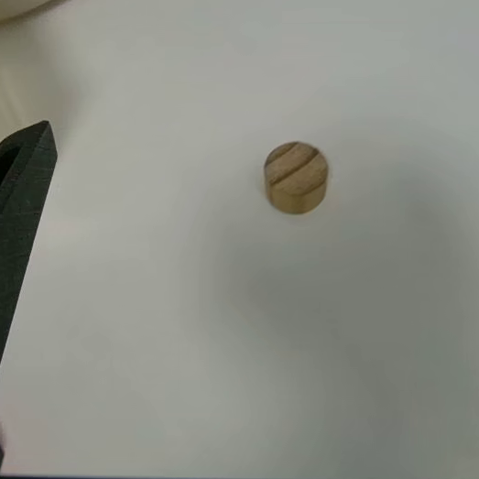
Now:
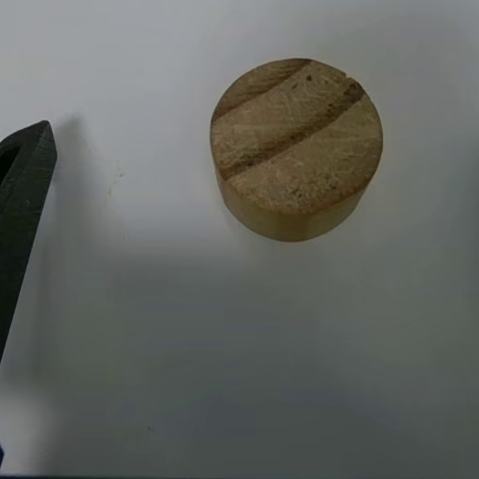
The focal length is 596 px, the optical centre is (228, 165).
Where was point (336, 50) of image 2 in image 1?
[309, 140]
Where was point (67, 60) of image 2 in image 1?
[195, 155]
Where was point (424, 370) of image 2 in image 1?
[356, 258]
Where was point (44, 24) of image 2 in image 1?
[182, 140]
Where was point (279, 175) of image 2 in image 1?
[291, 182]
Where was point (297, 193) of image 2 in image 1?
[298, 188]
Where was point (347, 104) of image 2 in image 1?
[312, 157]
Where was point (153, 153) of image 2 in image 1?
[237, 188]
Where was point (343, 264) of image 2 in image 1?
[321, 223]
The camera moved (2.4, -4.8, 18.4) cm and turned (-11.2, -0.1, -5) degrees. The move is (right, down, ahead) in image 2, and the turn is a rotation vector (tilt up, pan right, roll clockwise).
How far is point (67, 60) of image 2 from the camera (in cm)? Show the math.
In image 1: (195, 155)
Lens distortion: small
Without the rotation = (195, 155) rotated by (11.2, 0.1, 5) degrees = (201, 34)
Shift in x = 201 - 67 = 134 px
Pixels from centre = 201 - 228 = -27 px
Depth = (focal length × move right - pixels from centre × move ahead) / shift = (596 × 2.4 - (-27) × 18.4) / 134 = (1430.4 - (-496.8)) / 134 = 1927.2 / 134 = 14.4 cm
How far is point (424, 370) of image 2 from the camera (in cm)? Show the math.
In image 1: (356, 258)
Lens distortion: small
Without the rotation = (356, 258) rotated by (11.2, 0.1, 5) degrees = (352, 152)
Shift in y = 152 - 370 = -218 px
Pixels from centre = 152 - 165 = -13 px
Depth = (focal length × move down - pixels from centre × move ahead) / shift = (596 × (-4.8) - (-13) × 18.4) / (-218) = (-2860.8 - (-239.2)) / (-218) = -2621.6 / (-218) = 12.0 cm
